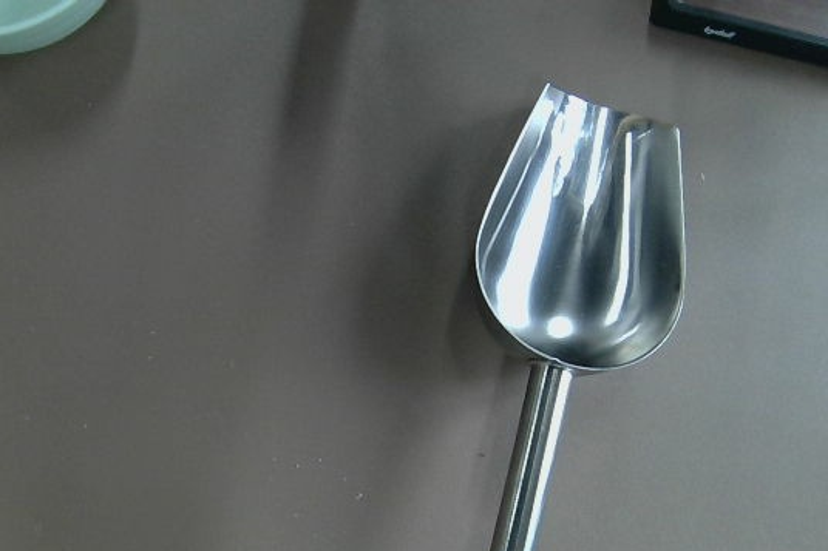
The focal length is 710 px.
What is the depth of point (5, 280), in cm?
33.9
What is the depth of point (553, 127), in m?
0.341
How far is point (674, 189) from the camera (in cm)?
33.7
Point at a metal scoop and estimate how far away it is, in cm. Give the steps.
Position in the image: (581, 263)
Endpoints: (496, 334), (671, 334)
Apparent size = 671 - 496 = 175 px
Physical size ~ 7.8 cm
Depth = focal length * physical size / apparent size = 710 * 7.8 / 175 = 31.6 cm
